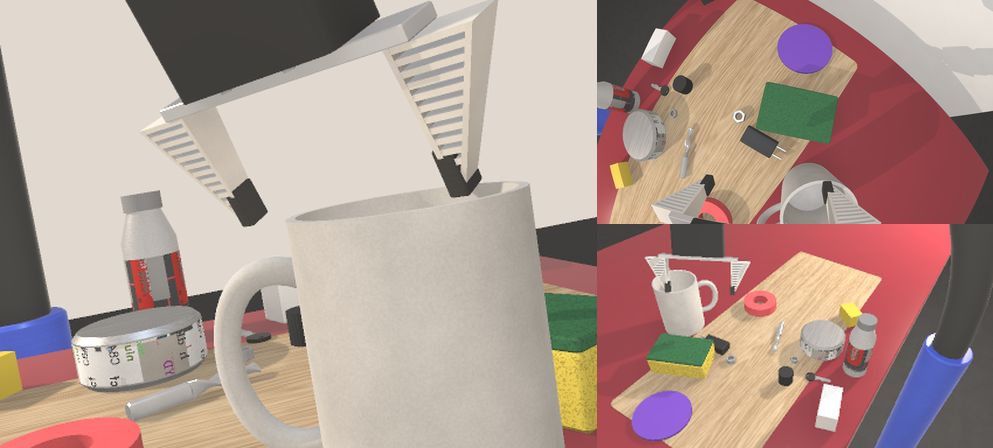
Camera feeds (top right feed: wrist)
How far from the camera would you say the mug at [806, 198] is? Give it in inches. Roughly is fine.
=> 10
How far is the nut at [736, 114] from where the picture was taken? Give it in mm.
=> 262
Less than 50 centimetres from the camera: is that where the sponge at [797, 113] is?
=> yes
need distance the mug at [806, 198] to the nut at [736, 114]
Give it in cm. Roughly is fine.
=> 16
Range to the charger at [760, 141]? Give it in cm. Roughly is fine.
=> 25
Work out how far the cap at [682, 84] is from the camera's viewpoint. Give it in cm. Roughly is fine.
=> 25
